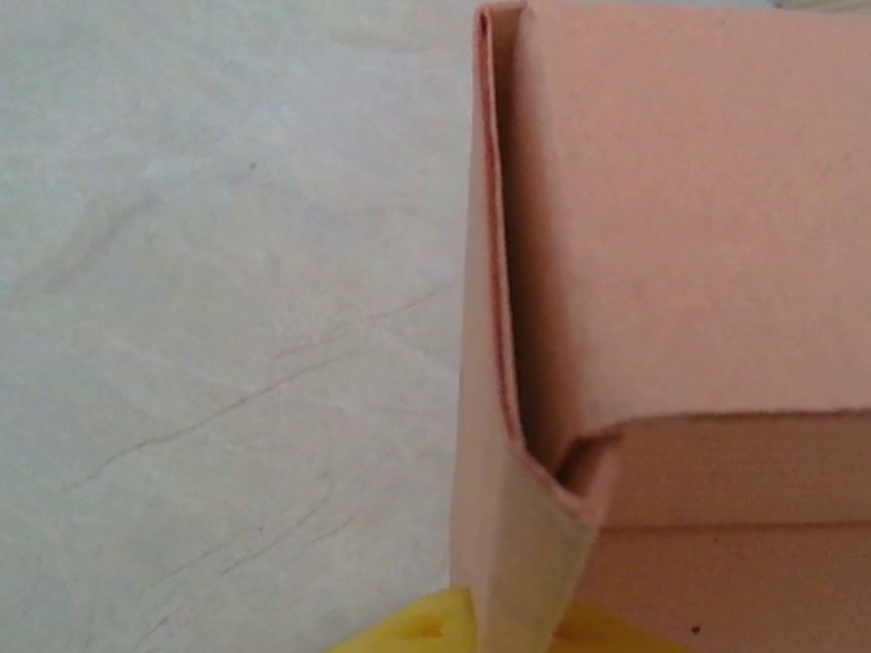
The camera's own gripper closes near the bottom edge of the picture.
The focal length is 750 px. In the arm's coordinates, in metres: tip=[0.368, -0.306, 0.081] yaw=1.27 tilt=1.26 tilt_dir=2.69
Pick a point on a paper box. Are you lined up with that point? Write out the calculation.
Paper box: pixel (809, 221)
Where the gripper would land if lowered vertically: (500, 637)
Gap right in the picture ≈ -0.005 m (measured in the arm's xy plane; from this camera angle, the point appears right of the landing spot)
Gap up in the picture ≈ 0.004 m
Picture right, in the arm's axes = (cos(yaw), sin(yaw)) = (cos(1.27), sin(1.27)) = (0.296, 0.955)
Picture up, in the arm's axes = (-sin(yaw), cos(yaw)) = (-0.955, 0.296)
Move = gap right * picture right + gap up * picture up = -0.005 * (0.296, 0.955) + 0.004 * (-0.955, 0.296) = (-0.005, -0.004) m
New position = tip + move = (0.368, -0.306) + (-0.005, -0.004) = (0.363, -0.310) m
Distance to move = sqrt((-0.005)^2 + (-0.004)^2) = 0.006 m
Lined up (within 0.02 m)? 0.006 < 0.02, so yes
